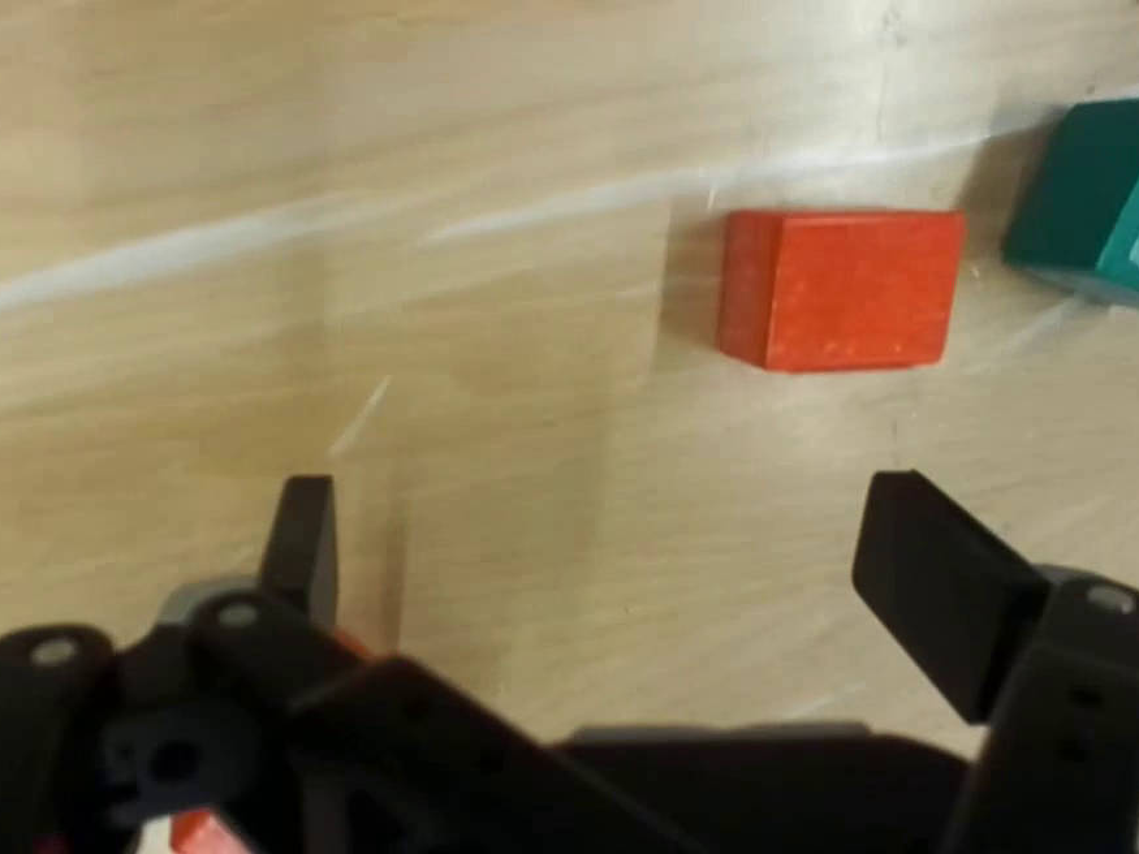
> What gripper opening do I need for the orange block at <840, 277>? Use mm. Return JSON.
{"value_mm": 27}
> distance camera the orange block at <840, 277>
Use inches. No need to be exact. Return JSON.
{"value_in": 7}
